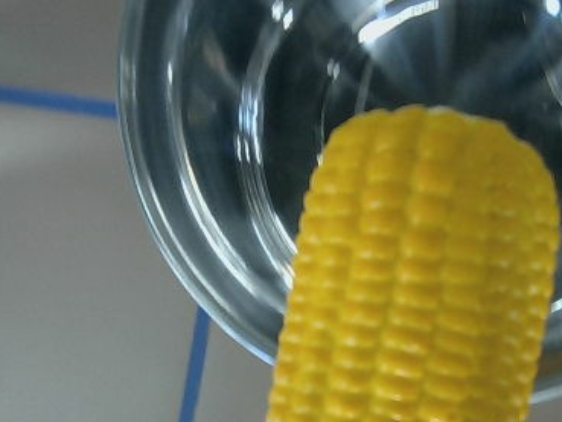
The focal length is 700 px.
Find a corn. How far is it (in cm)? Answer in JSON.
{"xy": [413, 335], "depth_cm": 11.9}
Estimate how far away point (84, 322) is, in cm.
41.5
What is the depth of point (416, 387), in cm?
11.8
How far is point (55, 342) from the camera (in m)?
0.420
